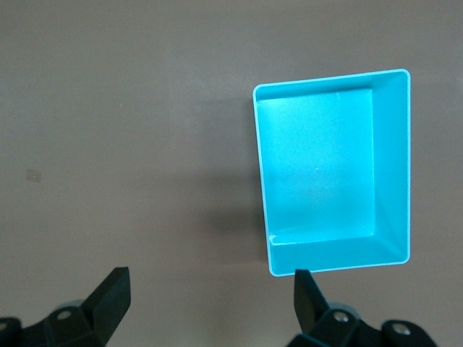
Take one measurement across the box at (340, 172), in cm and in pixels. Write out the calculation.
Physical span: about 25.5 cm
Endpoints: (261, 180), (410, 166)
Apparent span = sqrt((410 - 261)^2 + (180 - 166)^2) = 150 px
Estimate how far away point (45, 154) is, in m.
0.547
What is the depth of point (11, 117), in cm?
53.5
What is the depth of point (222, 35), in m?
0.506
